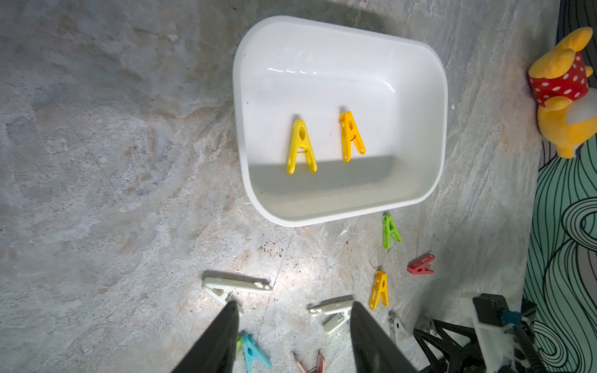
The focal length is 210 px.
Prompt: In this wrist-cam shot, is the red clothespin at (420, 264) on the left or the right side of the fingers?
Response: right

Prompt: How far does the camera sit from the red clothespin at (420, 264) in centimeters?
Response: about 35 cm

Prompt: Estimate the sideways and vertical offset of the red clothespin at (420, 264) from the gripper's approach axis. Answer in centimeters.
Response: right: 21 cm, down: 17 cm

